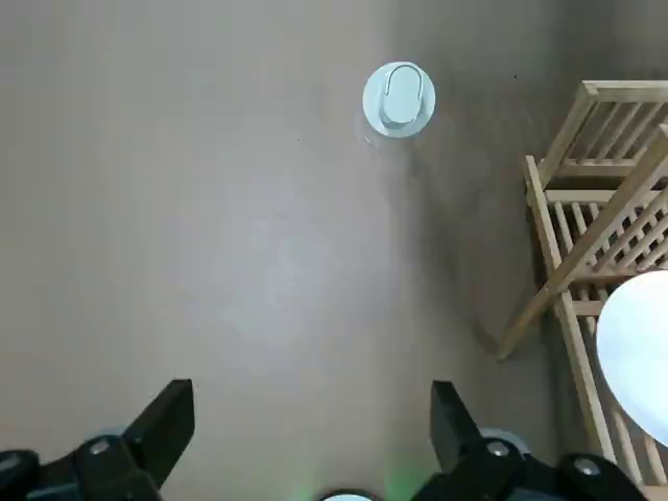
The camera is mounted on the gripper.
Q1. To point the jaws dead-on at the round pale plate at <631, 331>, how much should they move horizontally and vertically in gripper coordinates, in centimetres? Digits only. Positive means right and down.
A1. (31.4, 6.1)

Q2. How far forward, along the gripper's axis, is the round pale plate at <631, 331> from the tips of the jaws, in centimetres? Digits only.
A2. 26.4

